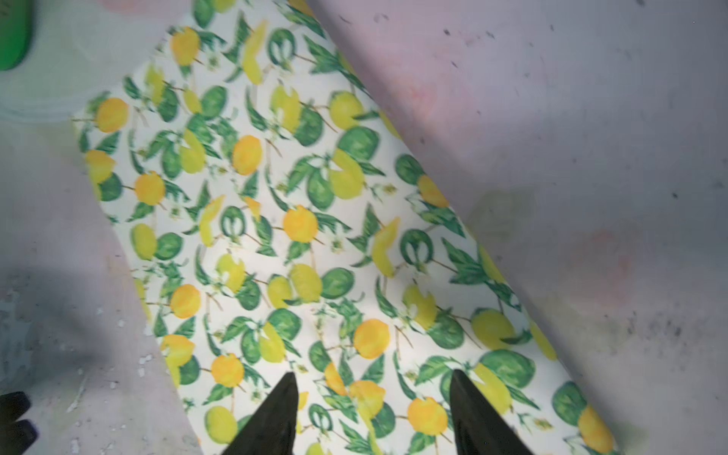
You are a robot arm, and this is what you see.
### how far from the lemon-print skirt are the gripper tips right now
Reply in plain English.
The lemon-print skirt is located 8.9cm from the end effector's fingertips.

